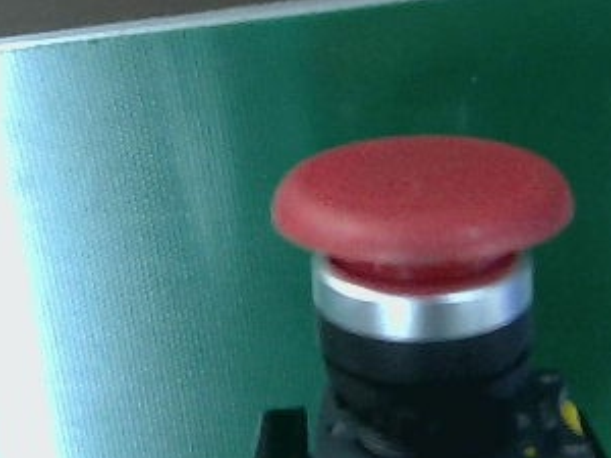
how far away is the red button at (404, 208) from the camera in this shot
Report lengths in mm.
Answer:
132
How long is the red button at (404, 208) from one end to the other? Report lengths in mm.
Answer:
44
